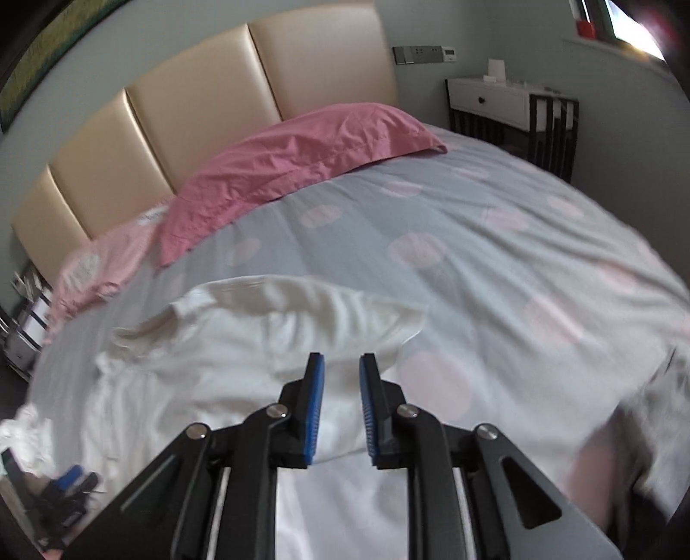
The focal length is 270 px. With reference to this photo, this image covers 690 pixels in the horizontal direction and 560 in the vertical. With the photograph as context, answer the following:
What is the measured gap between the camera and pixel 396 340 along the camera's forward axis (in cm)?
25.2

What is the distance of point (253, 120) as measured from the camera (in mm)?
730

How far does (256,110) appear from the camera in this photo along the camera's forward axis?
2.318ft

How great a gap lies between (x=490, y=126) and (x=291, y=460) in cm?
139.7

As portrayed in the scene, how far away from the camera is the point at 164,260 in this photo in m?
0.53

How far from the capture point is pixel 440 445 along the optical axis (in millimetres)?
59

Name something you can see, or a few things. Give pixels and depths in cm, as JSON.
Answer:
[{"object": "nightstand", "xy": [495, 101], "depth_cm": 68.5}]

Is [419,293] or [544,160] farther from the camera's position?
[544,160]

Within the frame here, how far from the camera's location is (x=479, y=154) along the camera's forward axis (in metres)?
0.47

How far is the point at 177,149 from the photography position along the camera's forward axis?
678 millimetres

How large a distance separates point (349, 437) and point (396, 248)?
235 millimetres

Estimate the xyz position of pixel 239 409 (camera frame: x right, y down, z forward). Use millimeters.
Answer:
(-108, 120, 240)

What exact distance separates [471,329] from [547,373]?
3.52 inches

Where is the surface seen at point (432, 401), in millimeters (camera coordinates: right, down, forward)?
(73, 92, 204)

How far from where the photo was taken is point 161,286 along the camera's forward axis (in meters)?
0.47

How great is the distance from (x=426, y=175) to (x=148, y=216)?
33.04 inches

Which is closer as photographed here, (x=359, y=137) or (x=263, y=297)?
(x=263, y=297)

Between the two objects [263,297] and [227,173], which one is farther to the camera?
[227,173]
